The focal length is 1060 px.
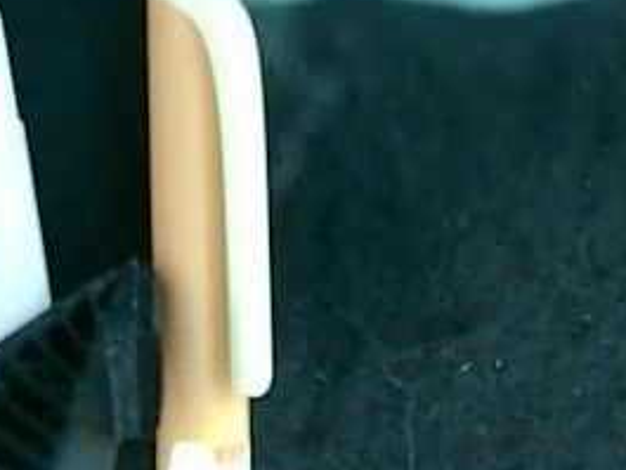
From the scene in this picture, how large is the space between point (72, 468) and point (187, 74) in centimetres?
4.8

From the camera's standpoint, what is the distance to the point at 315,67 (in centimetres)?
13.5

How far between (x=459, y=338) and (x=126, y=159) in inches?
1.99

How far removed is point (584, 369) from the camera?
152mm

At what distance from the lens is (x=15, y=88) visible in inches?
4.83

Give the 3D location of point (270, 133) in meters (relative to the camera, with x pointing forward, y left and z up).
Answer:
(0.134, 0.005, 0.013)

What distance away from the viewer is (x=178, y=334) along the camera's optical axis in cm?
12.8

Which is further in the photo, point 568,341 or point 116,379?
point 568,341

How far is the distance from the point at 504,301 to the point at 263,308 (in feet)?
0.119

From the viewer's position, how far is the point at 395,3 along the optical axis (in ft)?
0.455

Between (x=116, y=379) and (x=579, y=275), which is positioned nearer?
(x=116, y=379)

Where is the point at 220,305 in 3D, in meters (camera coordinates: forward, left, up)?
(0.130, 0.011, -0.009)

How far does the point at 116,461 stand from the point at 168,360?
0.043 ft

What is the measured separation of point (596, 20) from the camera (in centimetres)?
14.9

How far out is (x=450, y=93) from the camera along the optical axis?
142 mm

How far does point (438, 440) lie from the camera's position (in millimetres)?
145

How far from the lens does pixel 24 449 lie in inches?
3.99

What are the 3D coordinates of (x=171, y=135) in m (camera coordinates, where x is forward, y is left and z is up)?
(0.127, 0.017, 0.012)

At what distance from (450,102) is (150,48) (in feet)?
0.135
